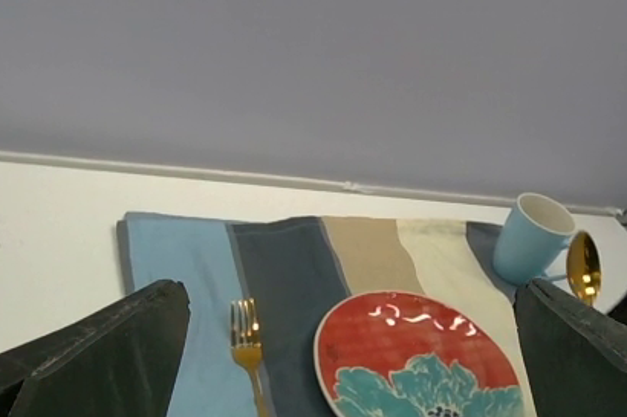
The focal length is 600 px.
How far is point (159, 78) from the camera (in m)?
0.69
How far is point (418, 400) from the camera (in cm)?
57.2
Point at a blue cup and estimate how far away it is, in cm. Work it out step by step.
Position in the image: (539, 229)
Opposite edges: (511, 283), (553, 200)
Size in pixels = √((553 - 511)² + (283 - 200)²) = 93 px
True size ≈ 12.3 cm
Depth = focal length · true size / size in pixels = 600 · 12.3 / 93 = 79.4 cm
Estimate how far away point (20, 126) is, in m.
0.68
